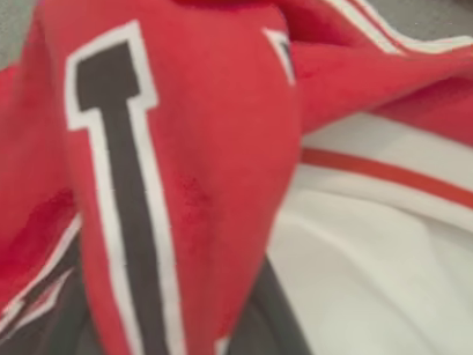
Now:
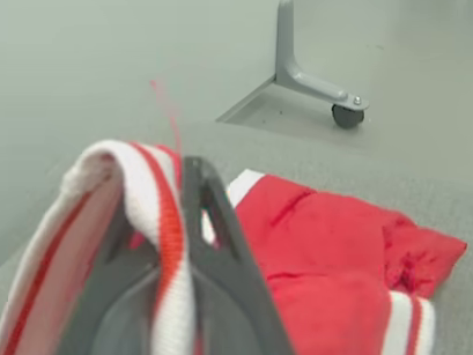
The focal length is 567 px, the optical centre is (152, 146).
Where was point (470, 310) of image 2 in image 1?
out of view
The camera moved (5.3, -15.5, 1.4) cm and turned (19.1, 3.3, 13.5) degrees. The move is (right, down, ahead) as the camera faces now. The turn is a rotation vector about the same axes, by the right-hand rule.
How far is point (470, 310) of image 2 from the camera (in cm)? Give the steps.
Same point in image 1: out of view, so can't triangulate
Estimated depth ~ 37.4 cm
